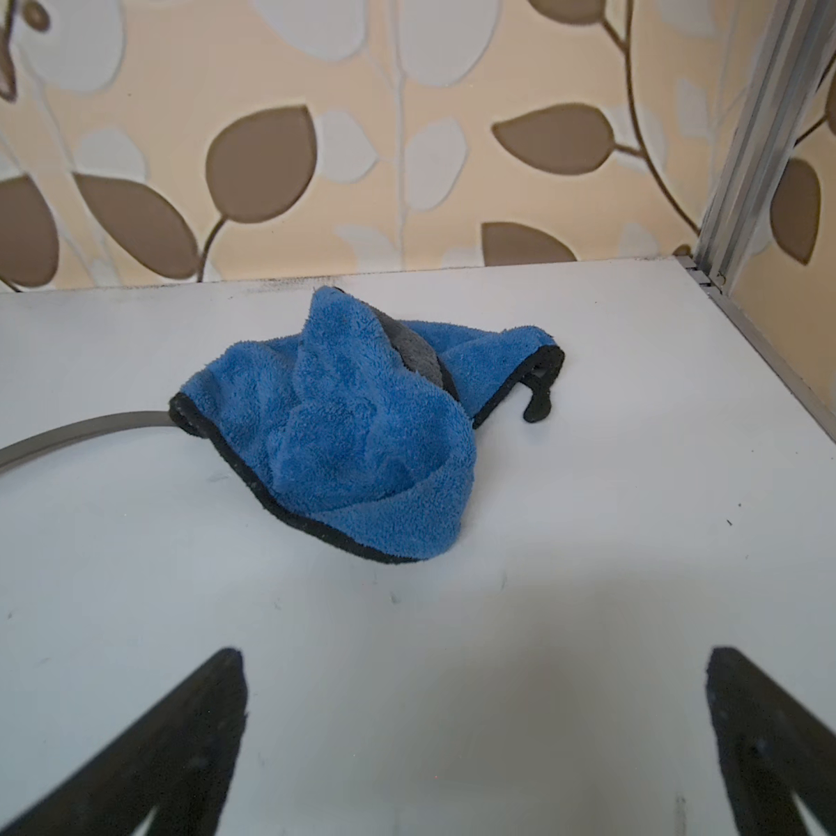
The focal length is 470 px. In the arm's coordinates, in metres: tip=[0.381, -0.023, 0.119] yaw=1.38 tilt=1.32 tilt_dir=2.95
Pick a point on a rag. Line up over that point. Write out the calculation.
Rag: at (358, 426)
Where the gripper would land: (474, 812)
Error right in the image: about -0.063 m
Error up in the image: about 0.145 m
Image right, in the arm's axes = (cos(yaw), sin(yaw)) = (cos(1.38), sin(1.38)) = (0.190, 0.982)
Image up, in the arm's axes = (-sin(yaw), cos(yaw)) = (-0.982, 0.190)
Move = error right * image right + error up * image up = -0.063 * (0.190, 0.982) + 0.145 * (-0.982, 0.190) = (-0.154, -0.034) m
Target = tip + move = (0.381, -0.023) + (-0.154, -0.034) = (0.227, -0.057) m
Length of the move = sqrt((-0.154)^2 + (-0.034)^2) = 0.158 m
Already lined up (within 0.02 m)? 0.158 >= 0.02, so no
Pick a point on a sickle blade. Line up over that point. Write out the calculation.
Sickle blade: at (10, 465)
Where the gripper would land: (474, 812)
Error right in the image: about -0.277 m
Error up in the image: about 0.148 m
Image right, in the arm's axes = (cos(yaw), sin(yaw)) = (cos(1.38), sin(1.38)) = (0.190, 0.982)
Image up, in the arm's axes = (-sin(yaw), cos(yaw)) = (-0.982, 0.190)
Move = error right * image right + error up * image up = -0.277 * (0.190, 0.982) + 0.148 * (-0.982, 0.190) = (-0.198, -0.244) m
Target = tip + move = (0.381, -0.023) + (-0.198, -0.244) = (0.183, -0.267) m
Length of the move = sqrt((-0.198)^2 + (-0.244)^2) = 0.314 m
Already lined up (within 0.02 m)? 0.314 >= 0.02, so no
